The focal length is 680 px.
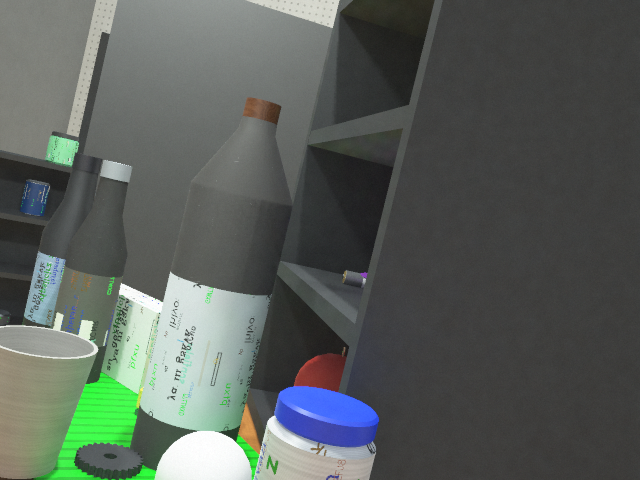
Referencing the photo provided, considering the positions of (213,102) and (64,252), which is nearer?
(64,252)

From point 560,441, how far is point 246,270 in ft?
0.87

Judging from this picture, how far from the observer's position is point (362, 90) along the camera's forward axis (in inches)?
30.48

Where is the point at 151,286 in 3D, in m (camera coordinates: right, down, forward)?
(-0.281, 0.077, 1.136)

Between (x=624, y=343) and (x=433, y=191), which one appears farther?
(x=624, y=343)

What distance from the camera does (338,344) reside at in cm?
79.9

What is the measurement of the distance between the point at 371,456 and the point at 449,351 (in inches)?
3.84

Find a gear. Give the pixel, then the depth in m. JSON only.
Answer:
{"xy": [108, 461], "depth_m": 0.527}

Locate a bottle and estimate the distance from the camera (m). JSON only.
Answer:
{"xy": [217, 290], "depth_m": 0.538}

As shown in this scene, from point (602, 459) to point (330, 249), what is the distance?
381 mm

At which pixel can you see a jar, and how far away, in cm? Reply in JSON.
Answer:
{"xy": [318, 437], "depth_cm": 38.0}

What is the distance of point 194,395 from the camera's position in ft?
1.78

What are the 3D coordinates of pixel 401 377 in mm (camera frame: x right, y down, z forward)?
(54, 91, 451)

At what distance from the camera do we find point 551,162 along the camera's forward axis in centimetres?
45.8

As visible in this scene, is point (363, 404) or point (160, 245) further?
point (160, 245)

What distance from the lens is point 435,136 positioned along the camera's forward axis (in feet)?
1.44

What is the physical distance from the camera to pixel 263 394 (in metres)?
0.77

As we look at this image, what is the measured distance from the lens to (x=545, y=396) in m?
0.48

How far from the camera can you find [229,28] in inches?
44.17

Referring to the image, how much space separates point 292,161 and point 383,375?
0.76 m
